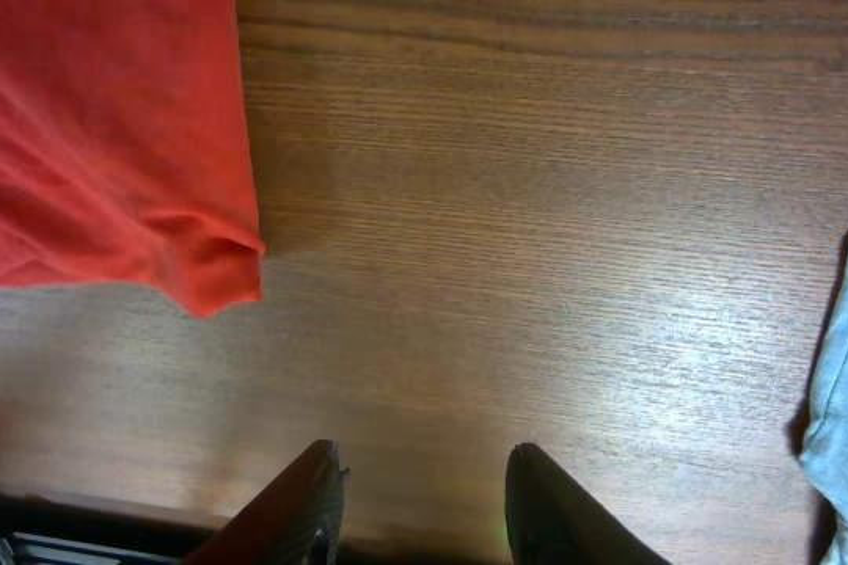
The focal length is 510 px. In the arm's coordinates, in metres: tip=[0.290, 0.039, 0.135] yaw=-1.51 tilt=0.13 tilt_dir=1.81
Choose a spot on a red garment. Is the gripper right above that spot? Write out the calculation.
Red garment: at (90, 171)
Spot straight below the gripper: (468, 216)
Gap right in the picture ≈ -0.168 m
Gap up in the picture ≈ 0.017 m
Picture right, in the arm's axes = (cos(yaw), sin(yaw)) = (cos(-1.51), sin(-1.51)) = (0.061, -0.998)
Picture up, in the arm's axes = (-sin(yaw), cos(yaw)) = (0.998, 0.061)
Move = gap right × picture right + gap up × picture up = -0.168 × (0.061, -0.998) + 0.017 × (0.998, 0.061) = (0.007, 0.169) m
New position = tip + move = (0.290, 0.039) + (0.007, 0.169) = (0.297, 0.208) m
Distance to move = √(0.007² + 0.169²) = 0.169 m
Lined up (within 0.02 m)? 0.169 ≥ 0.02, so no
